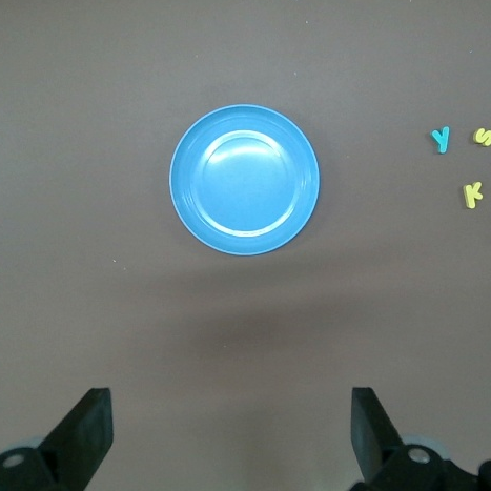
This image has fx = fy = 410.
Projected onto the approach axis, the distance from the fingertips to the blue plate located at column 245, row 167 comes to forty centimetres.
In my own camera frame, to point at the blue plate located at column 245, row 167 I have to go up.
